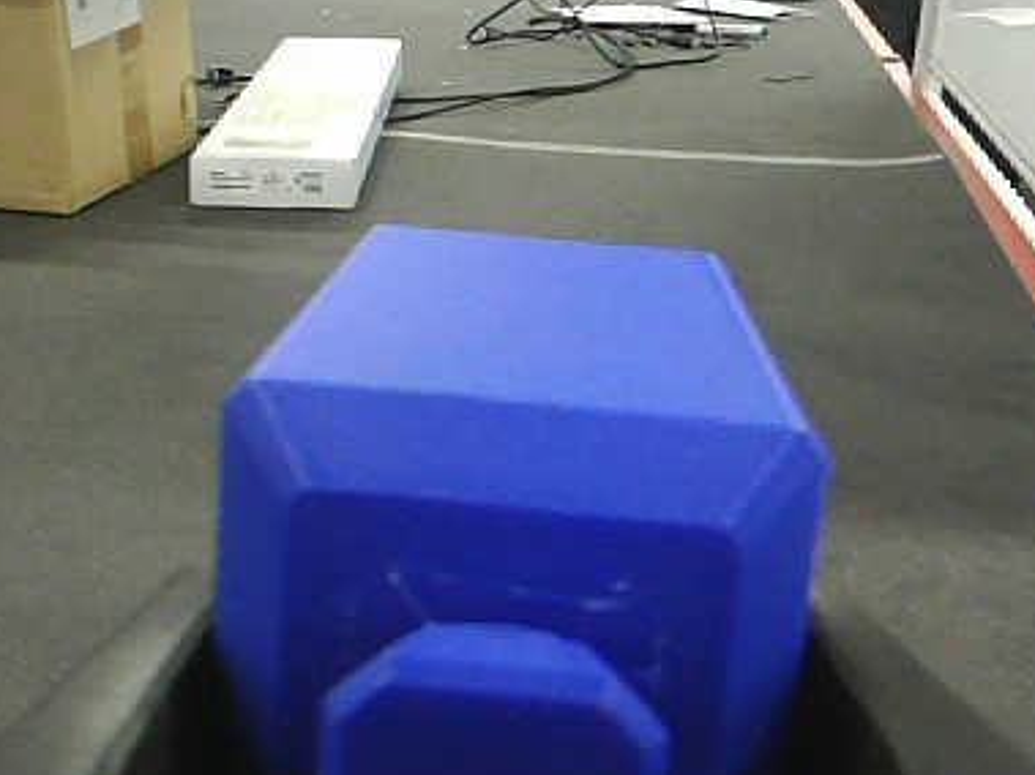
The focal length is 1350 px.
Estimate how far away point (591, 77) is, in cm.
170.2
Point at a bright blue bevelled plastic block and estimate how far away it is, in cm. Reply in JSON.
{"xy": [525, 514], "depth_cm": 9.3}
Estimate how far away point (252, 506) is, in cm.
9.8
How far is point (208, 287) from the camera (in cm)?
95.7
